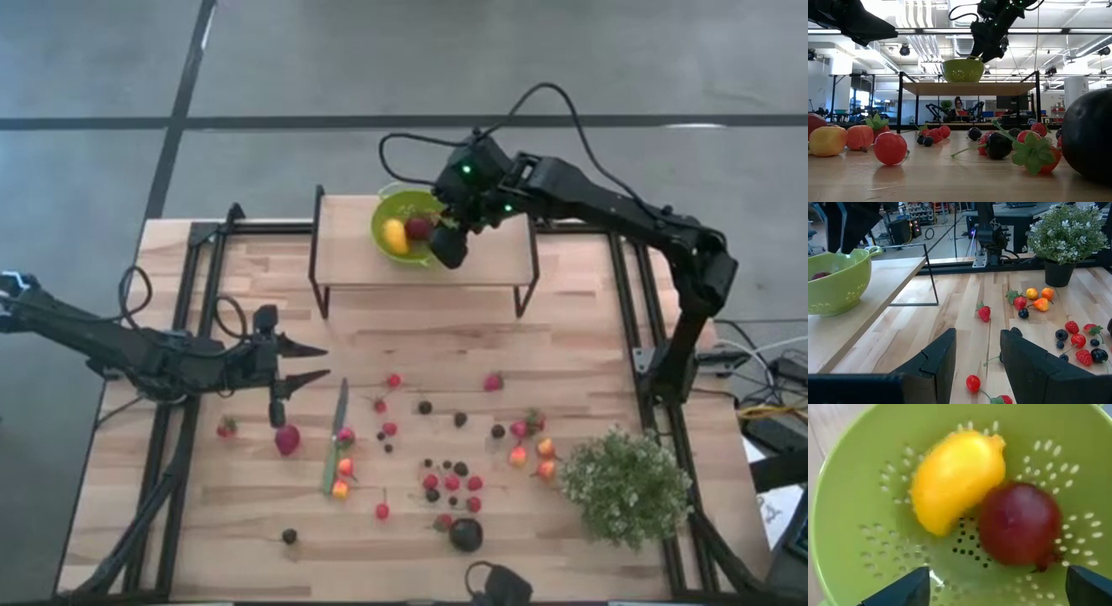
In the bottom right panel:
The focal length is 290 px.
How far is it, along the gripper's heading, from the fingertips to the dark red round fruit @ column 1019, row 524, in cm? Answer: ~4.1 centimetres
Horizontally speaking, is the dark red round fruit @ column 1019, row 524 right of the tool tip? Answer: yes
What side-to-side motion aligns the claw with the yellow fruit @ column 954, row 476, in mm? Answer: 24 millimetres left
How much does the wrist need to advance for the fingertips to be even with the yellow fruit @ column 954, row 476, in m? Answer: ~0.063 metres
